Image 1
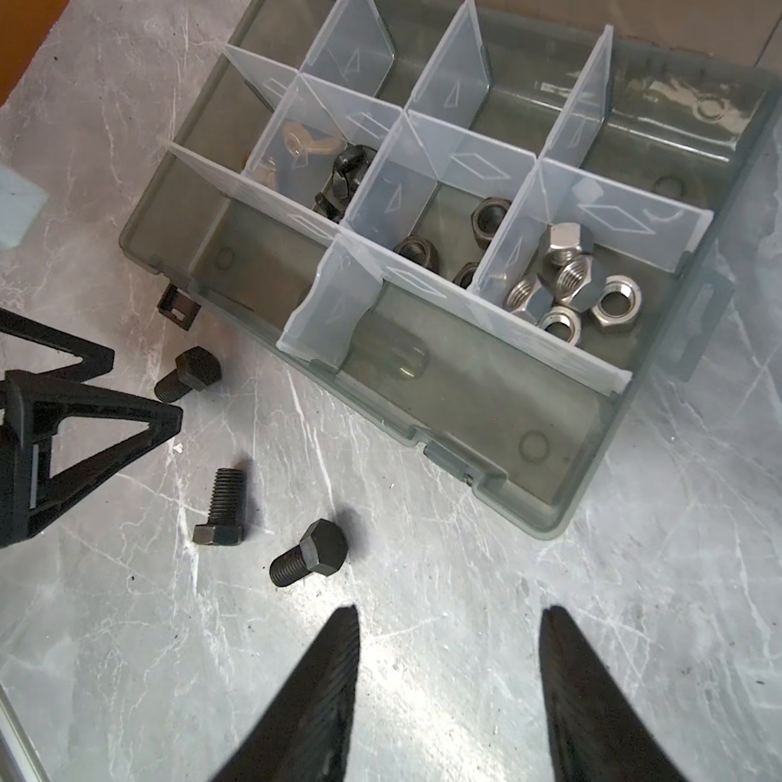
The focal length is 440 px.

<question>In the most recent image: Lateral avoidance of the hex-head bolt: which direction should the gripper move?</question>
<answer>right</answer>
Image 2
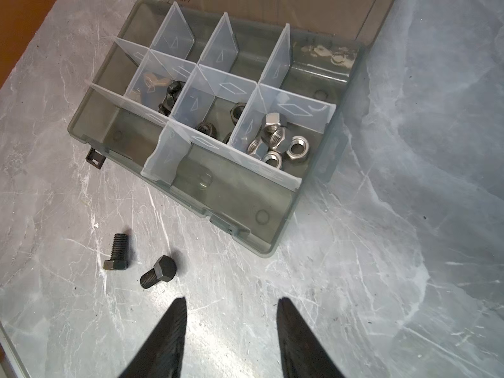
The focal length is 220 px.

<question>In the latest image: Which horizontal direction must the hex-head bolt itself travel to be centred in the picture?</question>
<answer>right</answer>
